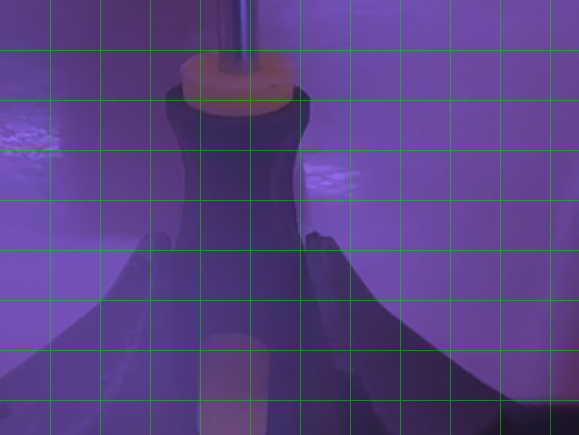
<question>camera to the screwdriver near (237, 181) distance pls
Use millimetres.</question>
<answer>121 millimetres from the camera.</answer>
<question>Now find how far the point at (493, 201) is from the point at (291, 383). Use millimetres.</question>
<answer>They're about 59 millimetres apart.</answer>
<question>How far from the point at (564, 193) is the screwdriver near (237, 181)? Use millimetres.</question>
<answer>About 76 millimetres, straight-line.</answer>
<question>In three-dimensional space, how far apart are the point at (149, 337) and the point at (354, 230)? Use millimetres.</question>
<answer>approx 74 millimetres</answer>
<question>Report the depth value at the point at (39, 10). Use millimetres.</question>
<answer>132 millimetres from the camera.</answer>
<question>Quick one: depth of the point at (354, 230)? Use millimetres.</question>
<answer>Its depth is about 165 millimetres.</answer>
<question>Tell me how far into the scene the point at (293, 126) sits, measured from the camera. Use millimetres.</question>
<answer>The camera is 122 millimetres from the point at (293, 126).</answer>
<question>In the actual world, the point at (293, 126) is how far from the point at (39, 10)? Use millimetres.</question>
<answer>About 47 millimetres apart.</answer>
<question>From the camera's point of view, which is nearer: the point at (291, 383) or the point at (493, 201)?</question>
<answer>Pretty sure it's the point at (291, 383).</answer>
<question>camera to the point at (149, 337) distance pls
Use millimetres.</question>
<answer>I'd say 98 millimetres.</answer>
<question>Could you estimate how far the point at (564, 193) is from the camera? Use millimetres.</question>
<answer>Somewhere near 166 millimetres.</answer>
